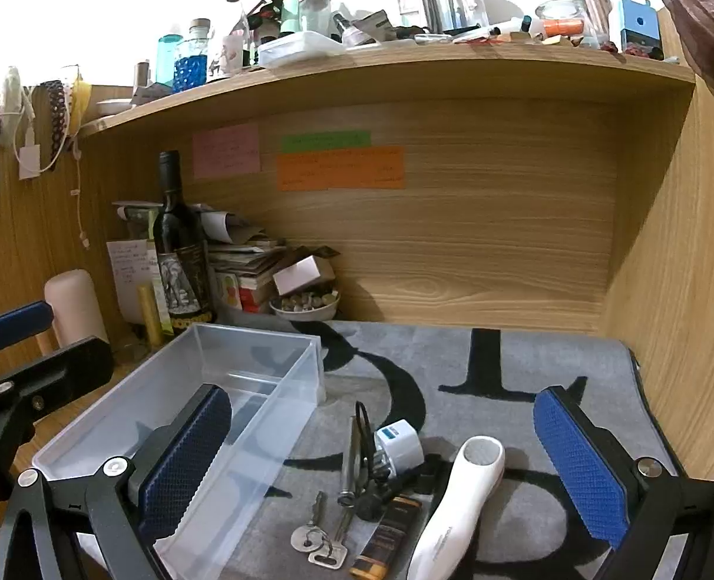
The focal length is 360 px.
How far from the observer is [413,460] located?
28.0cm

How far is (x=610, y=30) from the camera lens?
0.868ft

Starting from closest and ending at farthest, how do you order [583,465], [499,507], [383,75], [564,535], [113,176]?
[583,465] → [564,535] → [499,507] → [383,75] → [113,176]

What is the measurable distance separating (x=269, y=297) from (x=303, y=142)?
250 mm

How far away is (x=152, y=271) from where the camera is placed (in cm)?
50.3

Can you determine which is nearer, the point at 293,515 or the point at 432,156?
the point at 293,515

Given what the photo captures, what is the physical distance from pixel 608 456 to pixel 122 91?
740 millimetres

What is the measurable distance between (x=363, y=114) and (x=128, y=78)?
0.493 m

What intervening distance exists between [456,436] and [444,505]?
0.104 meters

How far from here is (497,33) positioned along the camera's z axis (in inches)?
9.53

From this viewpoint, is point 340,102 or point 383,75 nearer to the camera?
point 383,75

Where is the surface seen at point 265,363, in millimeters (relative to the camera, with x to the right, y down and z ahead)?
(-102, 80, 390)

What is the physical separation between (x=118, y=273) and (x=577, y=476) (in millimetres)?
659

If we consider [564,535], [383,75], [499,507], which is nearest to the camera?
[564,535]

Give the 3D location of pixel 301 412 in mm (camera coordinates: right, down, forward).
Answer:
(-54, 117, 333)

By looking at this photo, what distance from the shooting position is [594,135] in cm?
40.0

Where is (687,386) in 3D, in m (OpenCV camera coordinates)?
(0.300, 0.090, 0.221)

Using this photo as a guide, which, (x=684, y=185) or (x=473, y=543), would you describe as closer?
(x=473, y=543)

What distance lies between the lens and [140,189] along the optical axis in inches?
22.51

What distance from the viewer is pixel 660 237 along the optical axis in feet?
0.964

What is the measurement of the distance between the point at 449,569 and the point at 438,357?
294mm

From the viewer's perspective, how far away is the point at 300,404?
0.332 metres

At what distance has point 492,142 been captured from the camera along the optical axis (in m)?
0.457
